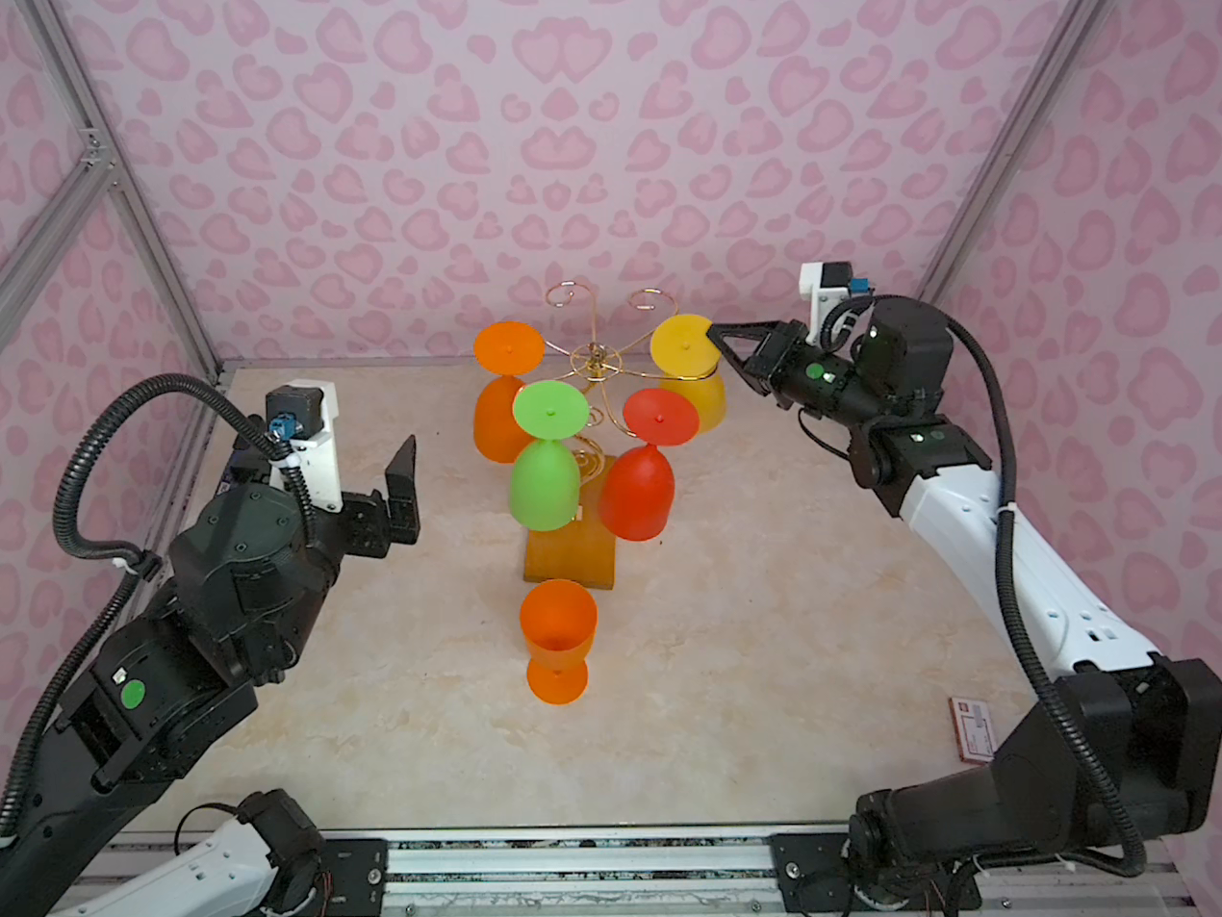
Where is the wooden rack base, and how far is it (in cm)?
(579, 549), 98.3 cm
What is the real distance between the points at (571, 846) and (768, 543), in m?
0.471
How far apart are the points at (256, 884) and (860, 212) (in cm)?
110.2
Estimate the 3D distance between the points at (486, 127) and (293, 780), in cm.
84.3
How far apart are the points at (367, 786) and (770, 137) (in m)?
0.956
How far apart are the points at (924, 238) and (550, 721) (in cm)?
88.4
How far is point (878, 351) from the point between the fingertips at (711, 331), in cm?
19.2
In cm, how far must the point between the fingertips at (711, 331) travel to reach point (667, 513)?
20.7
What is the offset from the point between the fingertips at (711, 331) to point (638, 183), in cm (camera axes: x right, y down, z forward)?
-3.6, -24.2, 25.1
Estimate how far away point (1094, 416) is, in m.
0.864
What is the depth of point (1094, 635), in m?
0.449
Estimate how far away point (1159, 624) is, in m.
0.775
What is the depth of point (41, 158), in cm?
85.0
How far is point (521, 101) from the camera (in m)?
0.933
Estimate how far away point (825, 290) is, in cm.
70.5
